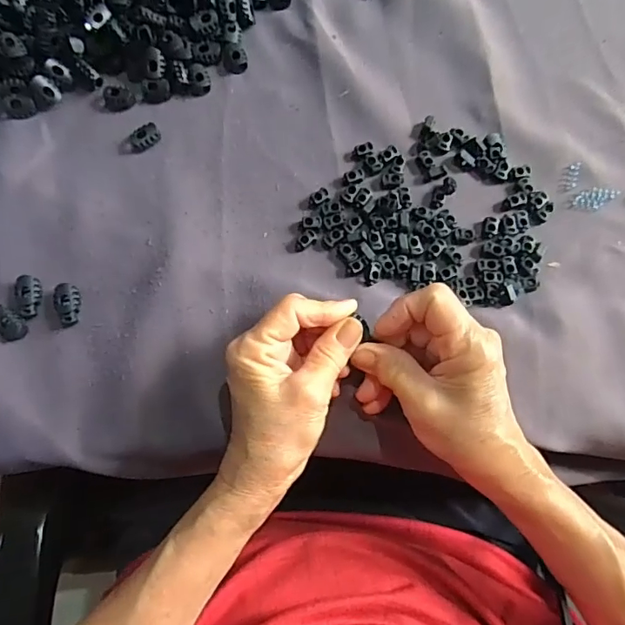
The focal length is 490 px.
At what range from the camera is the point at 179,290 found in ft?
1.090

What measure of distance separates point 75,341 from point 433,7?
0.375 m

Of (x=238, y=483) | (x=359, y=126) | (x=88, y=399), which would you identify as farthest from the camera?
(x=359, y=126)

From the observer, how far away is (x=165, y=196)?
0.358 metres

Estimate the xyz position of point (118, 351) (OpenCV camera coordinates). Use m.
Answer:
(-0.128, 0.026, 0.325)

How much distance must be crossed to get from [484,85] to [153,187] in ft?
0.857

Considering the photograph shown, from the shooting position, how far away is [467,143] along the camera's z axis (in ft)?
1.185

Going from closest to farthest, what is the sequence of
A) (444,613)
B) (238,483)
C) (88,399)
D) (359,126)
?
(238,483) → (444,613) → (88,399) → (359,126)

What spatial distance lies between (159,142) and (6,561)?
0.311 meters

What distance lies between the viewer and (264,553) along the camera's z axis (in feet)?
1.020

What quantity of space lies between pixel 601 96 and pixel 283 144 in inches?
9.75

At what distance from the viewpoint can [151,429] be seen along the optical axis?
31.8cm

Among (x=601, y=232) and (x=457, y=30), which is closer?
(x=601, y=232)

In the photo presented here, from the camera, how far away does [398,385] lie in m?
0.277

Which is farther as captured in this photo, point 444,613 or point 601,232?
point 601,232

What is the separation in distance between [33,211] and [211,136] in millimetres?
140

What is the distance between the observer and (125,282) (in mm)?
336

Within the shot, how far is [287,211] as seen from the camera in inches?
14.05

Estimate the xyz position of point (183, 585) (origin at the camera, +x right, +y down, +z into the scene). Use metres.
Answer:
(-0.066, 0.140, 0.253)

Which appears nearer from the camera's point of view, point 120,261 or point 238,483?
point 238,483

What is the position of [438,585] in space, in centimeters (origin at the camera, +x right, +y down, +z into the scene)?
(7.9, 17.2, 31.1)

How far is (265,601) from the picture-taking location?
0.293 meters

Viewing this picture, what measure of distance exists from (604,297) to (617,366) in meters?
0.047
